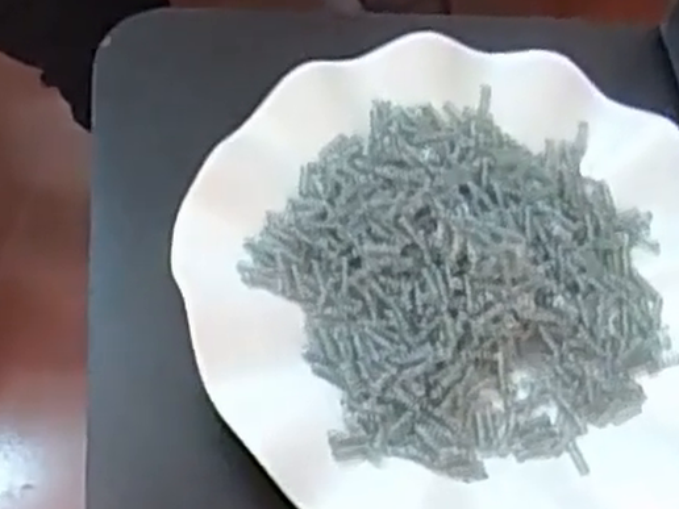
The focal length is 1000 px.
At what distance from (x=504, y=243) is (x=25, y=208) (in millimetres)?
1027

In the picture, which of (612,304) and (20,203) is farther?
(20,203)

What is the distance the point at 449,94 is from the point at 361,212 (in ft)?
0.212

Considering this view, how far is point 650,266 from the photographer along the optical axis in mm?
340

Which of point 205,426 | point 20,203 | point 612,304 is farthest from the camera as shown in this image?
point 20,203

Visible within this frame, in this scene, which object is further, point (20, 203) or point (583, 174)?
point (20, 203)

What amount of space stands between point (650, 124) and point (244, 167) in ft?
0.490

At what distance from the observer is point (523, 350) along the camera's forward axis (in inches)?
12.53

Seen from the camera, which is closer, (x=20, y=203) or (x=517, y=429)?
(x=517, y=429)

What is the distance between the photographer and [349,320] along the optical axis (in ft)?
1.029

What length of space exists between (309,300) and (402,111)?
0.077m

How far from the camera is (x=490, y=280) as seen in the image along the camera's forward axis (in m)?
0.310

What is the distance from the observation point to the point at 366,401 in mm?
297

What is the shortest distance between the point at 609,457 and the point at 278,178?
0.137 meters

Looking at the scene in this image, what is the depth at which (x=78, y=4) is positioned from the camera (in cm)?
80.0

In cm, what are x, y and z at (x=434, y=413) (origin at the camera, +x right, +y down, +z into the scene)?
(2.9, 4.8, 30.0)

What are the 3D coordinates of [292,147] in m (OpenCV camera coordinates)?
(-0.015, -0.036, 0.334)

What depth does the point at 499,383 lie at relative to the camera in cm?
31.2

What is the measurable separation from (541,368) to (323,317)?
0.071 metres

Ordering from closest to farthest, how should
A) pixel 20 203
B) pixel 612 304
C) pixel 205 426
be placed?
pixel 205 426 < pixel 612 304 < pixel 20 203

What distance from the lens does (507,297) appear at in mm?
311

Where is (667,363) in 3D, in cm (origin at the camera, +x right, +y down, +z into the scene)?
(10.6, 3.5, 32.2)

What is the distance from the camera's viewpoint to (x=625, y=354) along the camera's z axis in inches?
12.67
